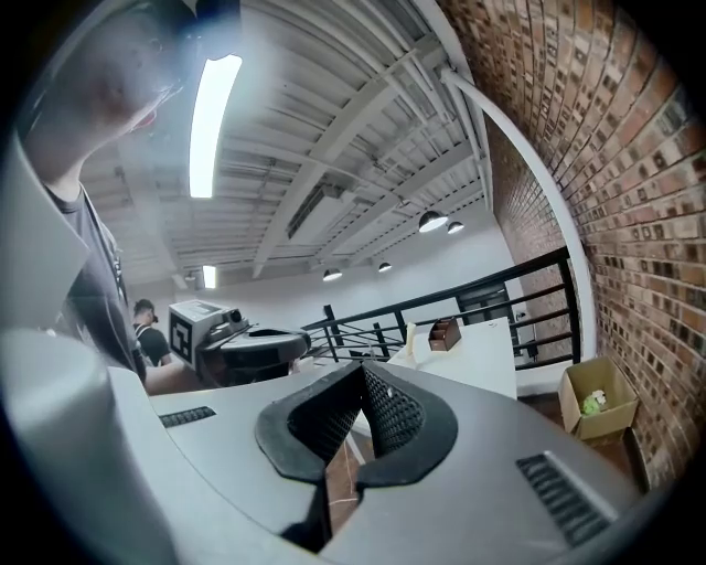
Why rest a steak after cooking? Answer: Resting a steak helps it keep more of its juices when it is cut.
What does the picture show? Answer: A fisheye view from a gripper shows an indoor space with a brick wall, a railing, a table, an open cardboard box on the floor, and people at the left.
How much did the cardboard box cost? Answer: I can't tell what the cardboard box cost from a photo.
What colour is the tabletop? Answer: The tabletop is white.
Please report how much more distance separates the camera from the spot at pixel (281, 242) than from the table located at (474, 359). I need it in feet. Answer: 10.5 feet more distance.
